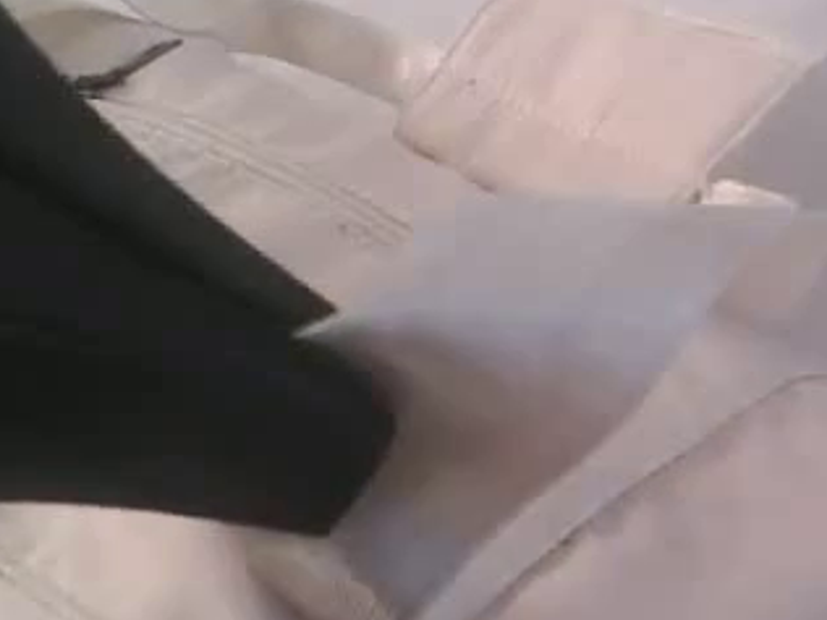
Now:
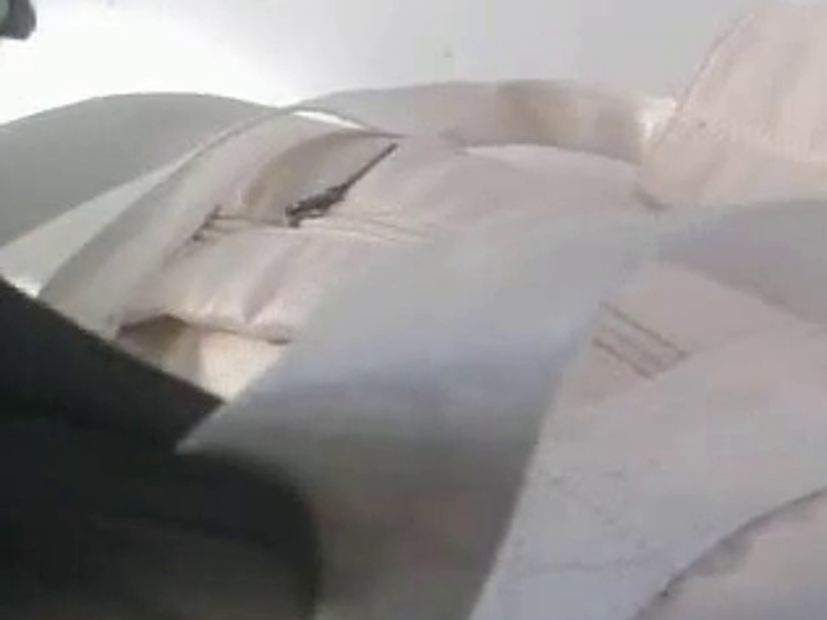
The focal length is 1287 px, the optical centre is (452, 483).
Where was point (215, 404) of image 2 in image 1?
moved
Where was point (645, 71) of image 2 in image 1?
[419, 34]
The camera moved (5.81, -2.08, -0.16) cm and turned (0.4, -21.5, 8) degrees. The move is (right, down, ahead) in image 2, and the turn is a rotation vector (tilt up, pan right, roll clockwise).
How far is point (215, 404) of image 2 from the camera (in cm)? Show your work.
Match in image 1: it moved, so can't triangulate
Depth: about 13.9 cm
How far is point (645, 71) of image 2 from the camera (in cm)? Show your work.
Match in image 1: (419, 34)
Lens distortion: small
With the camera's turn undone = (419, 34) rotated by (-0.4, 21.5, -8) degrees = (851, -5)
Disparity in x = 851 - 645 = 206 px
Pixels from centre = 851 - 452 = 399 px
Depth = (focal length * move right - pixels from centre * move ahead) / disparity = (1287 * 5.81 - 399 * (-0.16)) / 206 = (7477.47 - (-63.84)) / 206 = 7541.31 / 206 = 36.6 cm
